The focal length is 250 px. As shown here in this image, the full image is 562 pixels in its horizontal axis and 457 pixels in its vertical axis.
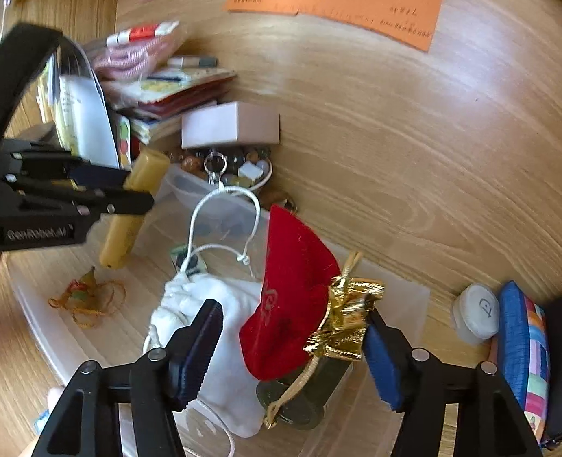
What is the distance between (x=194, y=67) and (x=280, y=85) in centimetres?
9.3

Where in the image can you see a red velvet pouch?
(291, 289)

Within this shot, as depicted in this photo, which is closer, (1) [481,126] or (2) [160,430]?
(2) [160,430]

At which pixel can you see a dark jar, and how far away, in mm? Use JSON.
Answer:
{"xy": [307, 395], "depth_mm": 102}

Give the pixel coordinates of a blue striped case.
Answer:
[523,339]

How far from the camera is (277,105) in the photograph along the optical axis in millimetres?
238

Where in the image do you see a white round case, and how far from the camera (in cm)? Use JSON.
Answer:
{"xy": [480, 308], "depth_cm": 19.1}

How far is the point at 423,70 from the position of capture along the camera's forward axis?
151mm

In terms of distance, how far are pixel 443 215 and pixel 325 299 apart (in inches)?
7.26

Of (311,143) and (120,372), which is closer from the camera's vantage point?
(120,372)

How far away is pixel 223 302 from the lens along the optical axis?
144 mm

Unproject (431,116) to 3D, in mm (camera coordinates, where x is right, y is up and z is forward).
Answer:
(126, 97, 170)

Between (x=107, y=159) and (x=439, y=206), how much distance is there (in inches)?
13.81

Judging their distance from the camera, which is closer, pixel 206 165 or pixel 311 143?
pixel 206 165

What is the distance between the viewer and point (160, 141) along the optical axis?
0.22 meters

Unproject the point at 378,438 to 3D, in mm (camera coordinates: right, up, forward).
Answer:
(72, -154, 127)

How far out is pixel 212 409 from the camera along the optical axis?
112 millimetres

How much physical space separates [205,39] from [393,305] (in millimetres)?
328

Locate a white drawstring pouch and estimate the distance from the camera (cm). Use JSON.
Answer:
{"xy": [235, 366], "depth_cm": 12.4}

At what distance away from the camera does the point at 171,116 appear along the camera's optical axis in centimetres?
20.8

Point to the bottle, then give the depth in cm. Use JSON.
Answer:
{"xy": [144, 176], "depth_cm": 16.0}

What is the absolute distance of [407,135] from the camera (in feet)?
0.63

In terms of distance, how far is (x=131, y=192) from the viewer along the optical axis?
0.15 m
